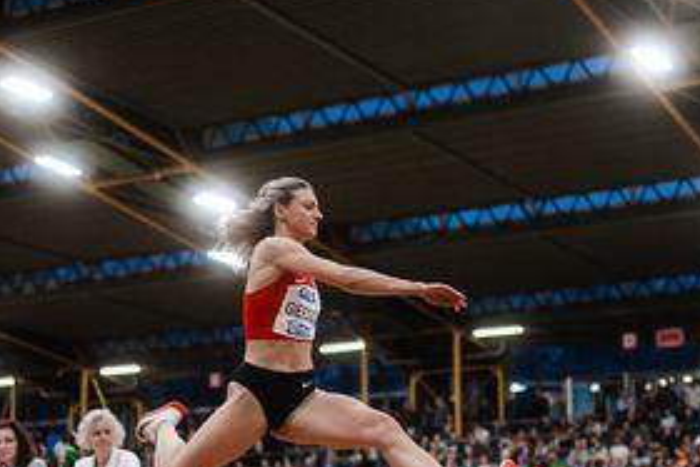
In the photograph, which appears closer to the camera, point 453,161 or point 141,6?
point 141,6

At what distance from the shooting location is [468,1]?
829 inches

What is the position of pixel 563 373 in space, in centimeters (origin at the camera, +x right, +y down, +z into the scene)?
(606, 397, 4085)

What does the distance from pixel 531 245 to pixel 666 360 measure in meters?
9.27

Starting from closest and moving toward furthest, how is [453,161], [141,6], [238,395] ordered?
[238,395], [141,6], [453,161]

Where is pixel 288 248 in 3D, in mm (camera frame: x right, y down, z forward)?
(-252, 63, 6036)

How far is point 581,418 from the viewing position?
3632 centimetres

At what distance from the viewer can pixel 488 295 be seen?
37.6 metres

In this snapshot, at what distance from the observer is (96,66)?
23.8m

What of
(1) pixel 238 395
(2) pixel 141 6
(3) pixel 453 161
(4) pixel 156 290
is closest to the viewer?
(1) pixel 238 395

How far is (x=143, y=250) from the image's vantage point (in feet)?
110

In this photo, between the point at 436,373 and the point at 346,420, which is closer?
the point at 346,420

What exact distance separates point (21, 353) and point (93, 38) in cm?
2202

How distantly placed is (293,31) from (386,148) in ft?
15.4

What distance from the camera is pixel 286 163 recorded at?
26.8 meters

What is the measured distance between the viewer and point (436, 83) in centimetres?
2466

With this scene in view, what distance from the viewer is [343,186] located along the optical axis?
2853 centimetres

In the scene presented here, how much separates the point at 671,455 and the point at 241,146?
12020mm

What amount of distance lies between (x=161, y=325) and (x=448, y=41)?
20279mm

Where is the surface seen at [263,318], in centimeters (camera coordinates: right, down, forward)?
(-36, 35, 606)

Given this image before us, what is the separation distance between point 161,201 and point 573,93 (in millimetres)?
10157

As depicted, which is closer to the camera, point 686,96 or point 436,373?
point 686,96

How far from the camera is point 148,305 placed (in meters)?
38.5
